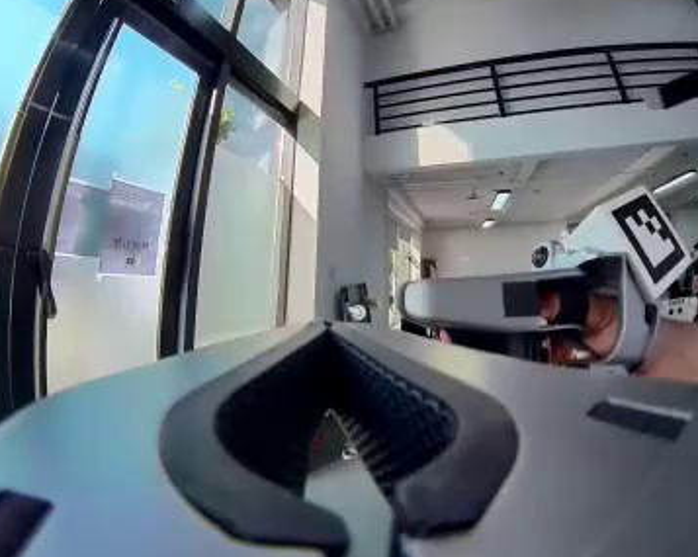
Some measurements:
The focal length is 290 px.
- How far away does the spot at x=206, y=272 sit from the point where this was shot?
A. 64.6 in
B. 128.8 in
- A
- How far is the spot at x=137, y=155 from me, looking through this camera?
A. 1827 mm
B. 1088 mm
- B
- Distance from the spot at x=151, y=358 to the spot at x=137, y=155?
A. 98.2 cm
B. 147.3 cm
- A
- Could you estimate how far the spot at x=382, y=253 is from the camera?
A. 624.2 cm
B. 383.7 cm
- B
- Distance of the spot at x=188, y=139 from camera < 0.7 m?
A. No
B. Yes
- A
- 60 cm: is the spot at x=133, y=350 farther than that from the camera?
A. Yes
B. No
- A
